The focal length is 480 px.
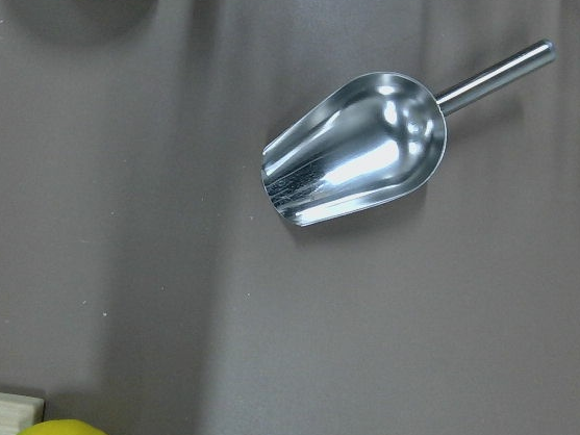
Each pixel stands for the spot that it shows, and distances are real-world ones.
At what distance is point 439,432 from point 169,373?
8.94 inches

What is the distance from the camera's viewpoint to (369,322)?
398mm

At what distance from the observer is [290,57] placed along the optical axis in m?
0.409

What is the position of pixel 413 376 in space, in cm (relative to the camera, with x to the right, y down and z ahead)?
(10.2, 13.1, 39.7)

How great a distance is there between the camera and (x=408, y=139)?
0.378 meters

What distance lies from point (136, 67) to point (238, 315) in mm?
226

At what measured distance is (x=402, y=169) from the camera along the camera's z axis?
1.231 feet

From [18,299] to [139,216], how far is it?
0.390ft

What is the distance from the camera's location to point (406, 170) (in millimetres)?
374

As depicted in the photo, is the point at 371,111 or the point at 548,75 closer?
the point at 371,111

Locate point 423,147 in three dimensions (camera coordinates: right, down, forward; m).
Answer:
(0.103, -0.054, 0.371)

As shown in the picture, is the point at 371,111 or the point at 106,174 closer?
the point at 371,111

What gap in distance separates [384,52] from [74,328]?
1.137 feet

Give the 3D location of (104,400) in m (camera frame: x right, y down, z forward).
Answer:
(-0.151, 0.149, 0.393)

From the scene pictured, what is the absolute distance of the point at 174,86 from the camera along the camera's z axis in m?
0.407

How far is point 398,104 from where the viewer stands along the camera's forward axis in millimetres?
376

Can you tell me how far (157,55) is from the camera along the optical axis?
40.8cm

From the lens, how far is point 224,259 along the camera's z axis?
0.400m

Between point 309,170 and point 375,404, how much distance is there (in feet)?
0.654

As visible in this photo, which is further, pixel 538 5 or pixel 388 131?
pixel 538 5

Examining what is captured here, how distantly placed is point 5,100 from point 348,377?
14.46 inches
